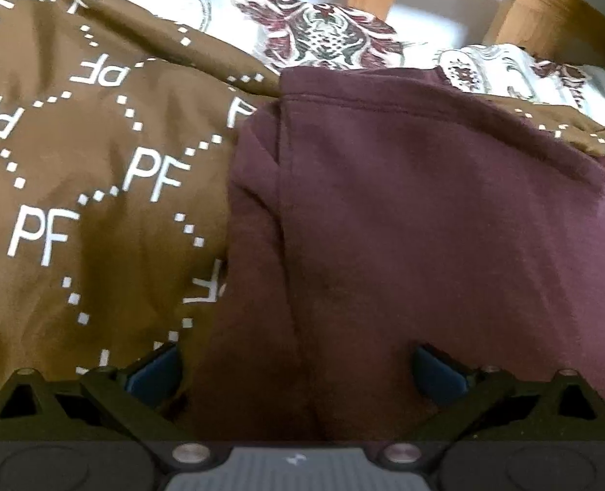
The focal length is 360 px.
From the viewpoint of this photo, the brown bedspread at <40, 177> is 135 mm away.
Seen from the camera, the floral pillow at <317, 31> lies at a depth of 271 mm.
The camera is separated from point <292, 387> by 142 mm.
